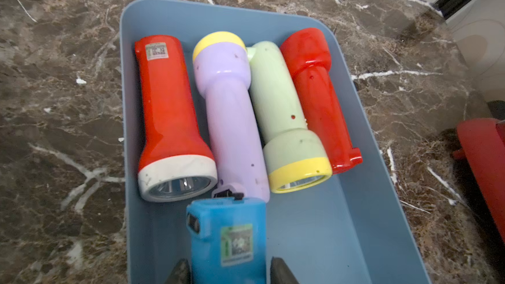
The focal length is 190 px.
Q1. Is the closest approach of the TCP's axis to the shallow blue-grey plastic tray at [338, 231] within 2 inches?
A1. no

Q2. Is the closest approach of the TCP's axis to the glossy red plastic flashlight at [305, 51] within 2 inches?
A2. no

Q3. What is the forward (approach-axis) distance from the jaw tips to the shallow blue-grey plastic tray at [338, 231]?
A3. approx. 64 millimeters

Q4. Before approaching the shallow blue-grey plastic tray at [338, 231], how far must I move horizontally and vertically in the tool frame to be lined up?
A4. 96 millimeters right / 41 millimeters down

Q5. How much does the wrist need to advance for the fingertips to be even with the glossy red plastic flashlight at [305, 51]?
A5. approx. 130 millimeters

